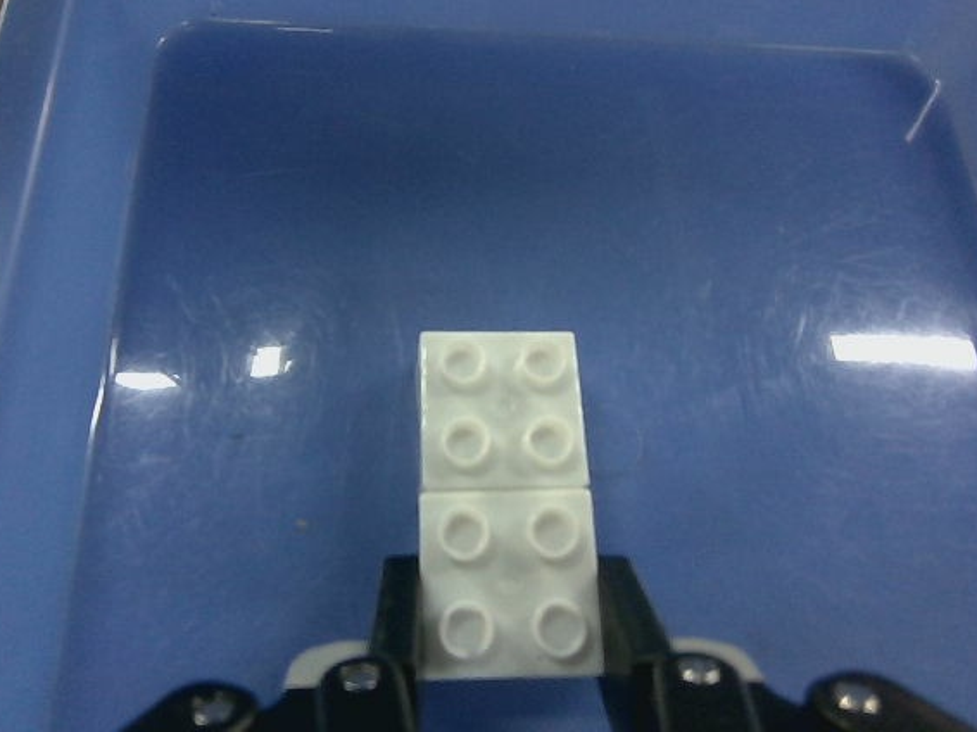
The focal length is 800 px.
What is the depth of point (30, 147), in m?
0.16
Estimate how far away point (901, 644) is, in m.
0.16
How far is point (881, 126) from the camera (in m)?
0.22
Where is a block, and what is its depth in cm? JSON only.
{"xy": [503, 429], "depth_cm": 15.5}
